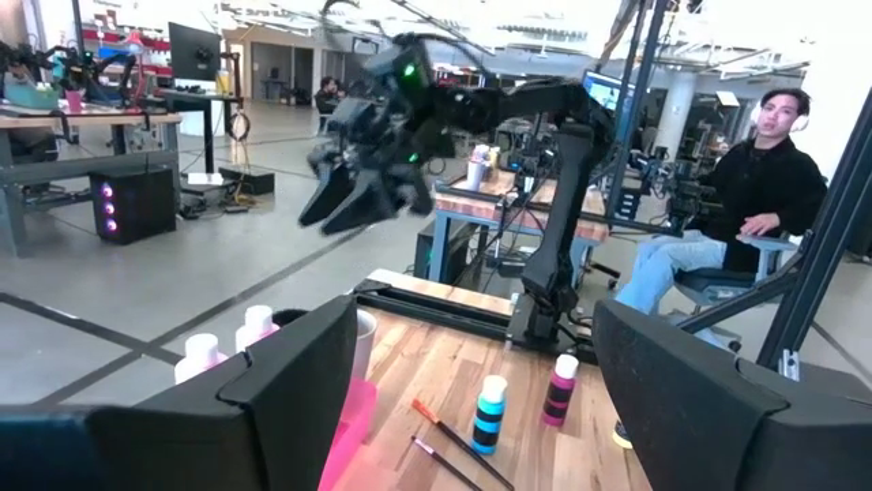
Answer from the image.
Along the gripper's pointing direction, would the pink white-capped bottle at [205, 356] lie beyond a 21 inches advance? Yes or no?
No

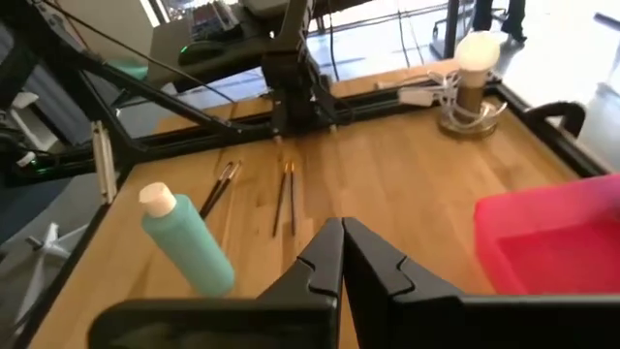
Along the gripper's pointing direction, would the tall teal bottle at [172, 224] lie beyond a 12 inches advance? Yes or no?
No

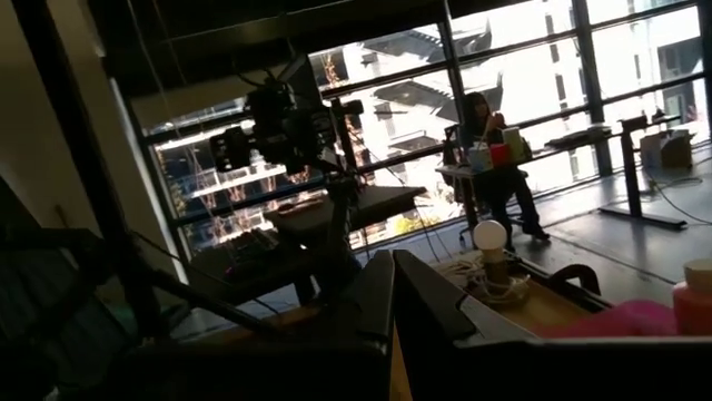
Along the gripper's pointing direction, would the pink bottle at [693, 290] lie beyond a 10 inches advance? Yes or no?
No

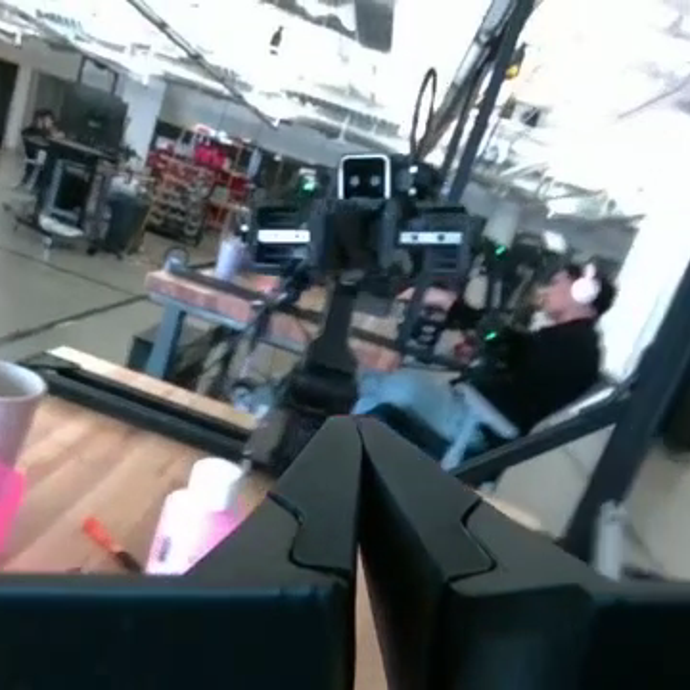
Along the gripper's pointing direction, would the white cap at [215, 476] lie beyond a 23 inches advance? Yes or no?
No

